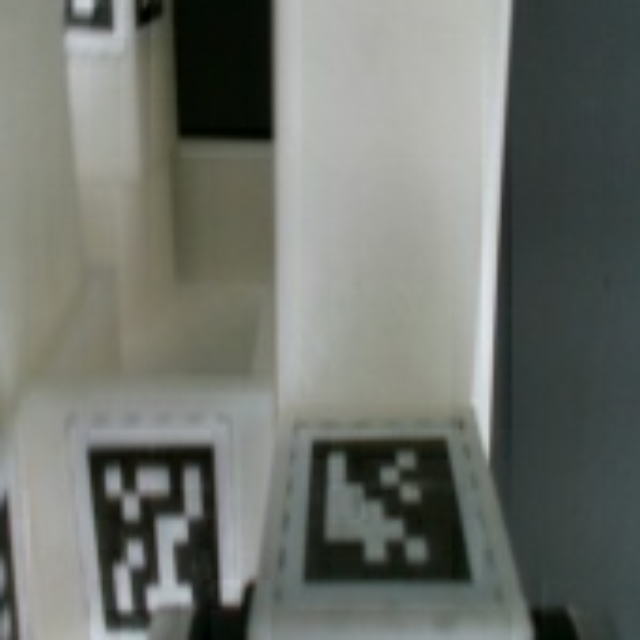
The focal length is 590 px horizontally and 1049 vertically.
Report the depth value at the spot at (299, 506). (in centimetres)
about 7.2 centimetres
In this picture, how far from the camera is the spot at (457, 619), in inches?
about 2.4 inches
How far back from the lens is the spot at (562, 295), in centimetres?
about 19.4 centimetres
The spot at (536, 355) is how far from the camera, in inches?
about 7.8 inches
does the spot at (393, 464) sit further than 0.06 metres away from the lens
yes
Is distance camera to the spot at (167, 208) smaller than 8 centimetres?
no
